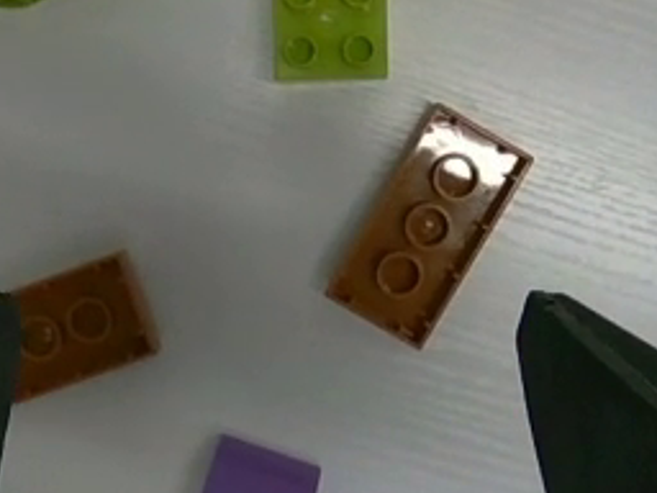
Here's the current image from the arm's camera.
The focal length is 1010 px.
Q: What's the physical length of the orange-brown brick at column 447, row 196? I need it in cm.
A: 6 cm
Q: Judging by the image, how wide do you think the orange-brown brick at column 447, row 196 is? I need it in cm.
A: 3 cm
